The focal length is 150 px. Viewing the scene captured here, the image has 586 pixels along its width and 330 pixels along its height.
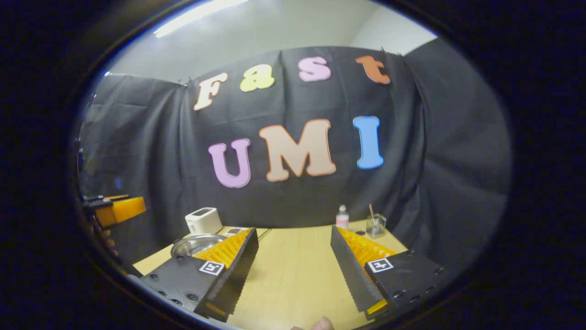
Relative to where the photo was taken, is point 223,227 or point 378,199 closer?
point 378,199

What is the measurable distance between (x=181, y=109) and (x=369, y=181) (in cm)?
141.2

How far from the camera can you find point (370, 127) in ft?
2.212

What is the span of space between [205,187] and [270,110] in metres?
0.664

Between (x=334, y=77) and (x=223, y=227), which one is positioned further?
(x=223, y=227)

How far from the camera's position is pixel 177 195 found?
74.9 cm

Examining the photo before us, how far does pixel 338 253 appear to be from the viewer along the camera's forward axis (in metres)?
0.114

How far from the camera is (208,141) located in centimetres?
78.4

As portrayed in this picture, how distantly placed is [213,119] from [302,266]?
99.1cm

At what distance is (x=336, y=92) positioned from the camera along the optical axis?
676 millimetres

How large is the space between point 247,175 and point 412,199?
1.033 m

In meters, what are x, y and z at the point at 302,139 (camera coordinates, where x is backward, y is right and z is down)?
(-0.722, 0.047, -0.167)

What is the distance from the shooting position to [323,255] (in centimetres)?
50.7

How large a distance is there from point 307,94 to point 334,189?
60.0cm

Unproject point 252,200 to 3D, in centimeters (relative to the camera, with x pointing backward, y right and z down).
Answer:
(-79.4, -23.1, 20.4)

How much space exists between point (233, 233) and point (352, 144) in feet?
2.804

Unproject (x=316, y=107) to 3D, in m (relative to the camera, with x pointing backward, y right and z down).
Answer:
(-0.697, 0.118, -0.366)

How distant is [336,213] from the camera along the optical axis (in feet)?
2.481

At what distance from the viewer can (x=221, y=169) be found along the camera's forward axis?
0.793 metres

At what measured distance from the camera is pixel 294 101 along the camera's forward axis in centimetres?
70.7

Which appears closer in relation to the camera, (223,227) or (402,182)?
(402,182)
